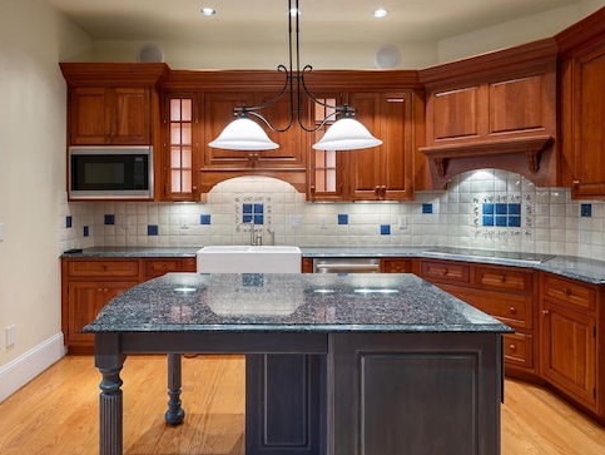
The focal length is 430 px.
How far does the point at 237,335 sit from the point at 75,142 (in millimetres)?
3051

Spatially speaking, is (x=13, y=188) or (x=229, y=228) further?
(x=229, y=228)

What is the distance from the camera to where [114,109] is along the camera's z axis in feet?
12.4

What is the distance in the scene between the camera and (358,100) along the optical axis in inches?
154

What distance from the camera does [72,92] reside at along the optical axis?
3.76m

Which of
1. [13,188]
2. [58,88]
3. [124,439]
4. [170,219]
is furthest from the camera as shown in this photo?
[170,219]

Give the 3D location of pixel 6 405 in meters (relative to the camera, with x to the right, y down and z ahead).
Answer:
(-1.94, 1.16, 2.91)

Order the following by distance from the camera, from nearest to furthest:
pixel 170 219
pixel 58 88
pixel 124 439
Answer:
pixel 124 439 → pixel 58 88 → pixel 170 219

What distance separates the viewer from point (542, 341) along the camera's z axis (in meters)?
3.10

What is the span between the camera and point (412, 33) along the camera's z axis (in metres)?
3.98

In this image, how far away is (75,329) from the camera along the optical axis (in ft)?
12.3

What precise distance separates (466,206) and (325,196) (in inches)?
52.8

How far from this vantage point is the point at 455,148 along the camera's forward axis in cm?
364

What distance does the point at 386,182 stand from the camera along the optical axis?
396cm

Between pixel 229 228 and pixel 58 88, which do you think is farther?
pixel 229 228

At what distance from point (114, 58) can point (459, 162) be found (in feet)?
11.3

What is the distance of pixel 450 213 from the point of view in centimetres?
414

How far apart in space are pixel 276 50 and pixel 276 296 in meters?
3.00

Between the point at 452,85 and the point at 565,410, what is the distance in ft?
8.43

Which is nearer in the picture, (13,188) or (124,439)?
(124,439)

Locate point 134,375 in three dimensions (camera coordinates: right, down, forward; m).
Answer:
(-1.30, 1.13, 3.40)

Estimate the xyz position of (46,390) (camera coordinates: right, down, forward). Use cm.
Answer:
(-181, 115, 313)

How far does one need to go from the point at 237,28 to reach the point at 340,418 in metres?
3.50
